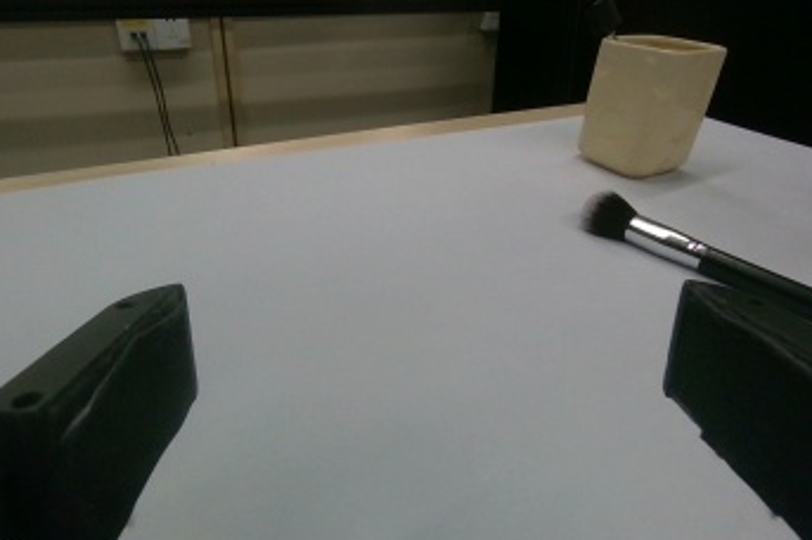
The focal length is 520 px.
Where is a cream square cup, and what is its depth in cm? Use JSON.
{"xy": [656, 74], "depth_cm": 41.4}
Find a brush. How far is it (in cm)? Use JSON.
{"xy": [609, 219], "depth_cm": 36.0}
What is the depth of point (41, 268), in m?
0.313
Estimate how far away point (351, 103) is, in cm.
169.9
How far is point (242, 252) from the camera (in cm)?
33.5
